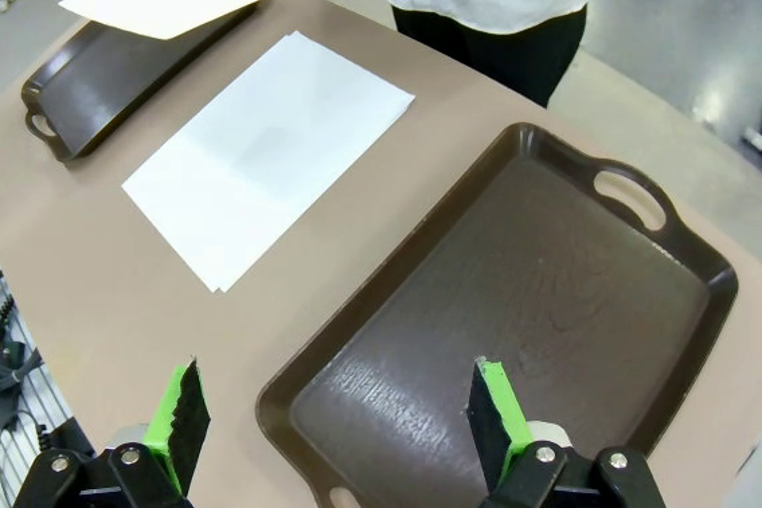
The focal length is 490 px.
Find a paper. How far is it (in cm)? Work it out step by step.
Location: (253, 160)
Endpoints: (169, 243), (350, 62)
Span in the image = √((350 - 169)² + (243 - 62)²) = 256 px
Real span ≈ 30.7 cm
Depth = focal length × real span / span in the image = 490 × 30.7 / 256 = 58.8 cm
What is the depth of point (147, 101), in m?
0.63
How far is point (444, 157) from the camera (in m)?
0.49
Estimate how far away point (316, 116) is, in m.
0.55
